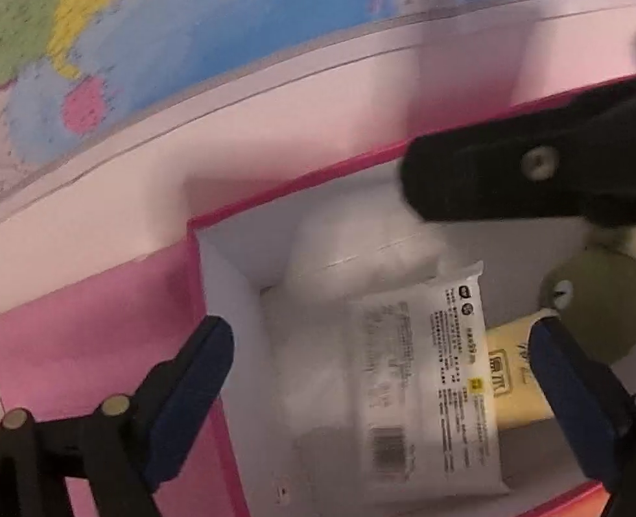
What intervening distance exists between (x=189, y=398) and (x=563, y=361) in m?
0.097

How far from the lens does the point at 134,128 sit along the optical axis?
0.194 metres

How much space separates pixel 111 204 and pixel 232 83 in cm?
11.8

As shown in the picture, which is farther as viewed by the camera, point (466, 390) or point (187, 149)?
point (187, 149)

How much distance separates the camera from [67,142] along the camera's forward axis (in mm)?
191

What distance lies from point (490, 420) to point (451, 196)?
0.446 ft

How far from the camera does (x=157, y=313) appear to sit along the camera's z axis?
0.279 meters

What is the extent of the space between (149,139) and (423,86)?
15.7 centimetres

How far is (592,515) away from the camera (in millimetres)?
116

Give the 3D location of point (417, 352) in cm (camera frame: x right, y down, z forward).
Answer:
(4.8, 4.8, 19.2)

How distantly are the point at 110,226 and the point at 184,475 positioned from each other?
17.7 cm

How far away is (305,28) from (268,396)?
19.0 cm

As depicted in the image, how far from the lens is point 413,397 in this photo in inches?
7.36

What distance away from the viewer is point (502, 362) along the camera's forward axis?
0.167 meters

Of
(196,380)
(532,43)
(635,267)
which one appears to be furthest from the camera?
(532,43)

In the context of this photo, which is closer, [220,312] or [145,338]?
[220,312]

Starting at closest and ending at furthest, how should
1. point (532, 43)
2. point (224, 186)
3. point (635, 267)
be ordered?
point (635, 267), point (532, 43), point (224, 186)

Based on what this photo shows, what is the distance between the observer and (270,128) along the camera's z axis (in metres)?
0.212

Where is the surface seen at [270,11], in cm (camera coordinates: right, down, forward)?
(-2.6, -11.0, 15.5)

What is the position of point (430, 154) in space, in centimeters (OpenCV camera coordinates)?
(2.2, -2.1, 7.6)

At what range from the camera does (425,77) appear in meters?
0.195

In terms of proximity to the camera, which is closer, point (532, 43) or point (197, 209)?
point (532, 43)

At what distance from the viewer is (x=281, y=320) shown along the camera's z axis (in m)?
0.257
